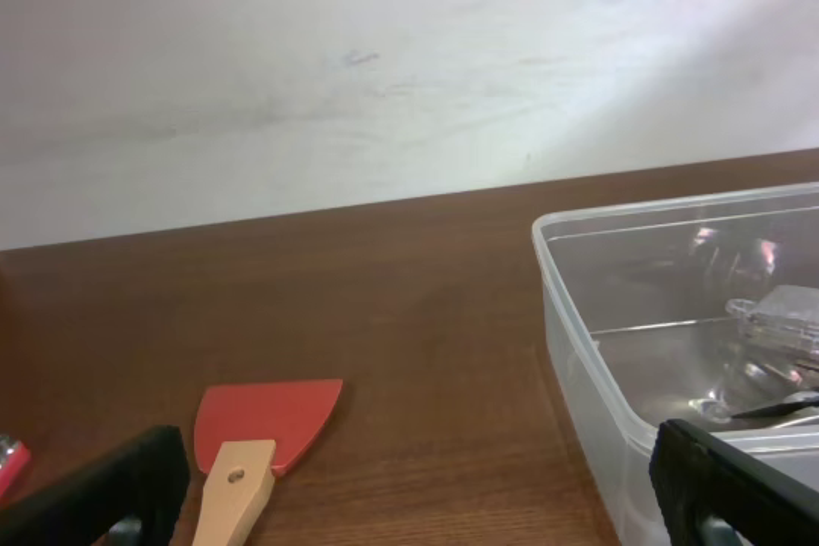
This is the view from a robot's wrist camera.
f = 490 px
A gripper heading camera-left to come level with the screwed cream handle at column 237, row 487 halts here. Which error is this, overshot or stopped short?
stopped short
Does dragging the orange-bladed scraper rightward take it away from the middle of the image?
no
